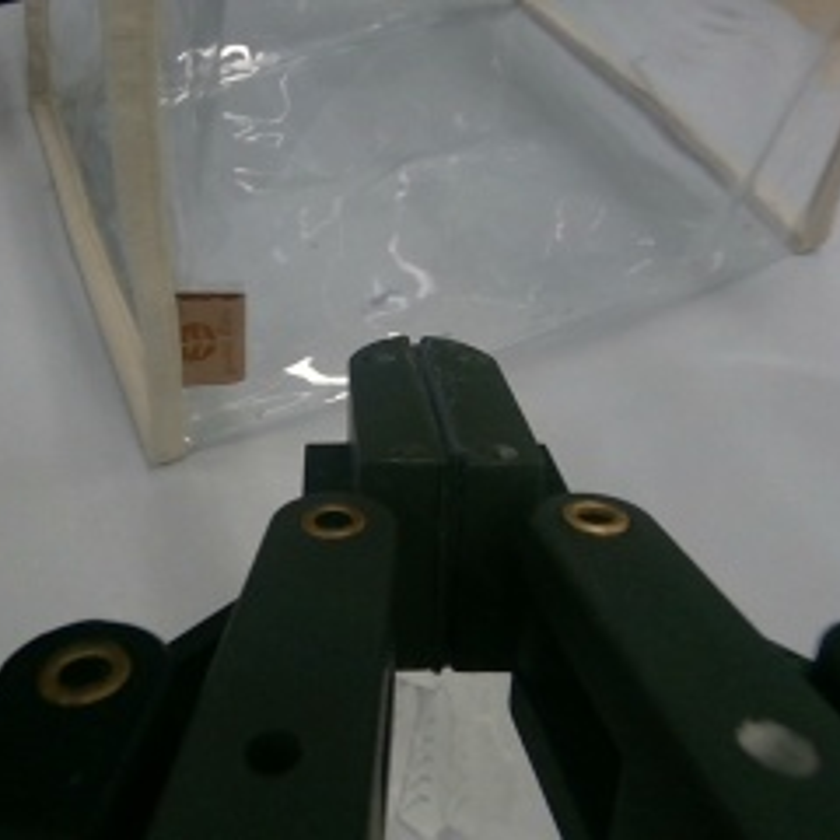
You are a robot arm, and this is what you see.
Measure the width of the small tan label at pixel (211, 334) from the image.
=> 1.5 centimetres
